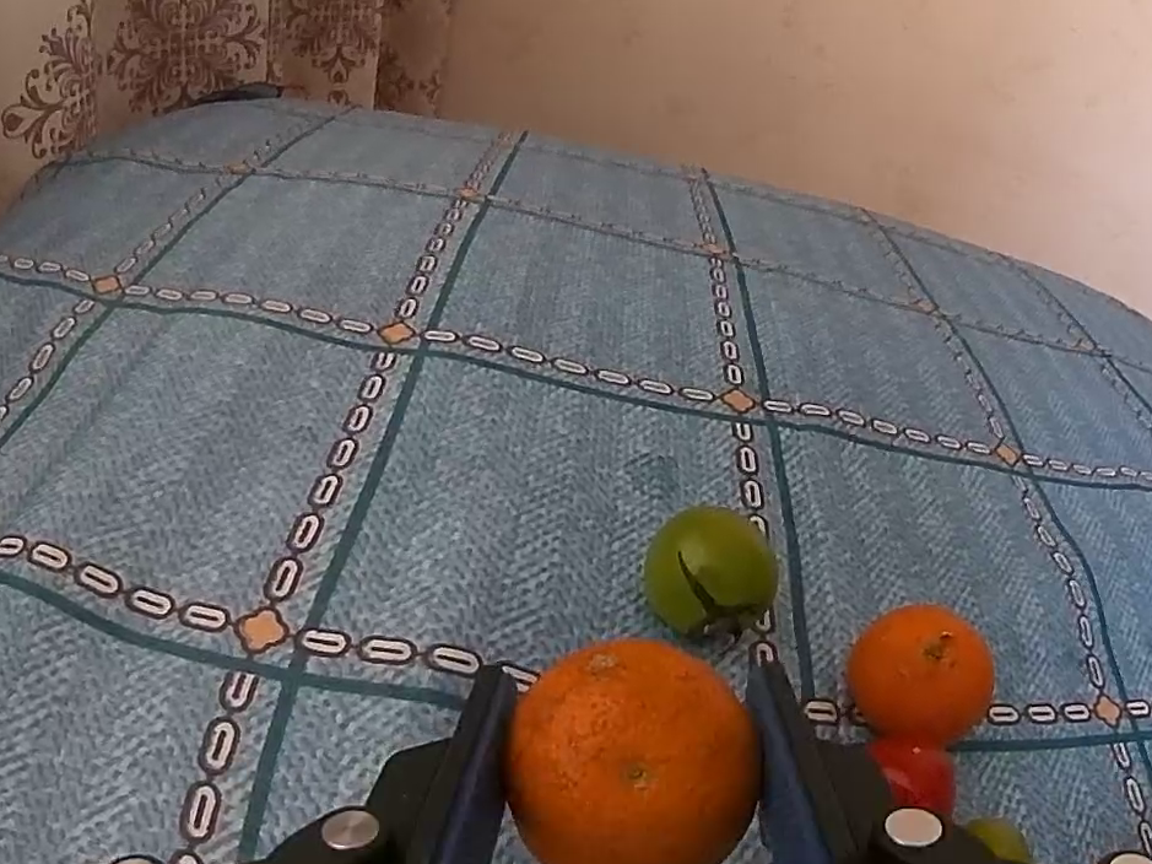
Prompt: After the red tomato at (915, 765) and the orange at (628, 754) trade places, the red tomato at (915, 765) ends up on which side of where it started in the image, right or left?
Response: Left.

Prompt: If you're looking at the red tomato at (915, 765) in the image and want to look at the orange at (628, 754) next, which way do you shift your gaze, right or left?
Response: Left.

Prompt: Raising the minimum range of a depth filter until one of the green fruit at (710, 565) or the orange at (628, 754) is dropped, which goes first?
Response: The orange.

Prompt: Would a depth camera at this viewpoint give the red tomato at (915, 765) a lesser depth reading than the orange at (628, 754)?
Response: No.

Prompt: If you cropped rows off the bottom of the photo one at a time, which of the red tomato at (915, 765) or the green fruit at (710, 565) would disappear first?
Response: The red tomato.

